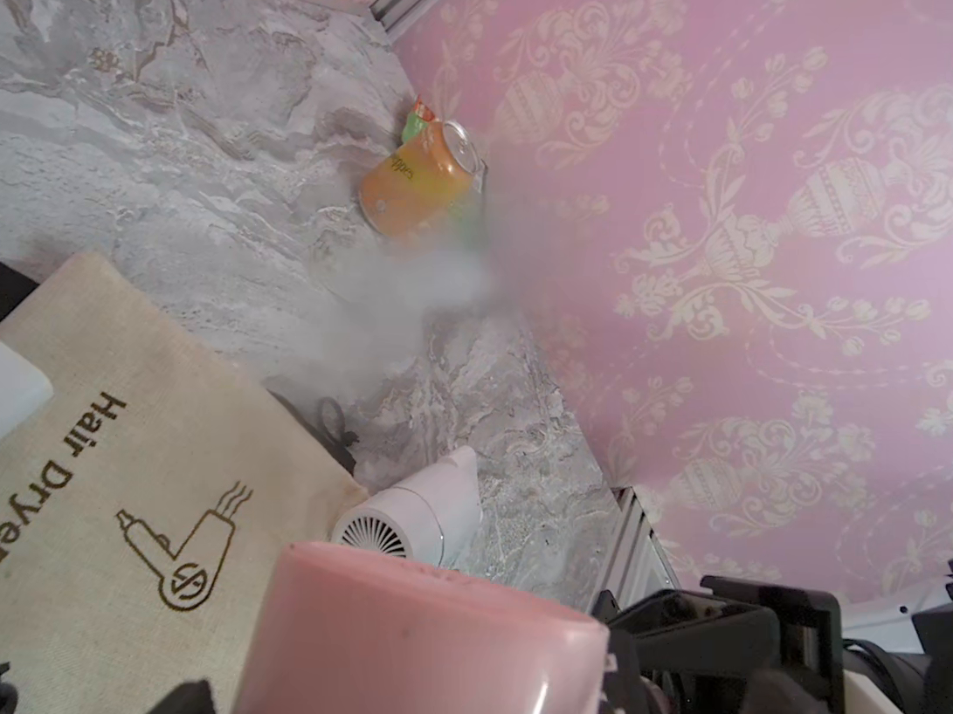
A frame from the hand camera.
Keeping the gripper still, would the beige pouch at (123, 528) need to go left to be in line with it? No.
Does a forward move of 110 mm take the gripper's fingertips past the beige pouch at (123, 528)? No.
